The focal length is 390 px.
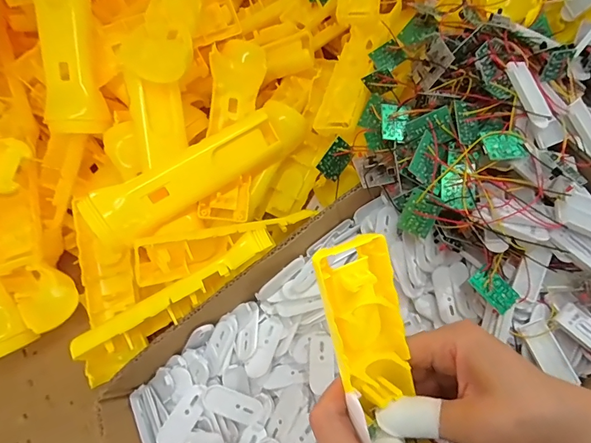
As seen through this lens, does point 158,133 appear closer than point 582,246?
No

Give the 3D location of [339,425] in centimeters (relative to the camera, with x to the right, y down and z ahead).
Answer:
(2.4, 11.1, 21.2)

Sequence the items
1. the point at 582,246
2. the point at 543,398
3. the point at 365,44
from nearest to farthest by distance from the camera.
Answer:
the point at 543,398 < the point at 582,246 < the point at 365,44

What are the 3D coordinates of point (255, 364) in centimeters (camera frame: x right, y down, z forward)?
(-3.1, 11.5, 31.9)

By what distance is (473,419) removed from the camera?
0.19m

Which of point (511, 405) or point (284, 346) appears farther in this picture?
point (284, 346)

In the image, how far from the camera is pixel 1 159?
315 mm

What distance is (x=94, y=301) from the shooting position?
1.199 ft

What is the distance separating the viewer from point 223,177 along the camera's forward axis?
0.34 metres

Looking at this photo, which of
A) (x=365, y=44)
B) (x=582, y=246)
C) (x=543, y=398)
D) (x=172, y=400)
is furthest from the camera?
(x=365, y=44)

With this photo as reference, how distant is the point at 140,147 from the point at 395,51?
248 mm

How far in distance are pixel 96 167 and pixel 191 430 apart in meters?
0.27

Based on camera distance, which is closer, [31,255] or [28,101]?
[31,255]

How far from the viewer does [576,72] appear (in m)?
0.35

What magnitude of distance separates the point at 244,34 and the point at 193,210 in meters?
0.21

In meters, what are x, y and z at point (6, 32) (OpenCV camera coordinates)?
(-0.287, -0.190, 0.423)

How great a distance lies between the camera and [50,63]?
355mm

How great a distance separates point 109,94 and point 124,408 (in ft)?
0.93

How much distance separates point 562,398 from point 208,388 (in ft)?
0.80

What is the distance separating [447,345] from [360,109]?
8.75 inches

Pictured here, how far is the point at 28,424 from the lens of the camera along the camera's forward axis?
1.234ft

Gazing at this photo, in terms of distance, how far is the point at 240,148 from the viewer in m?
0.35

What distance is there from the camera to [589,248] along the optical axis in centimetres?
28.5
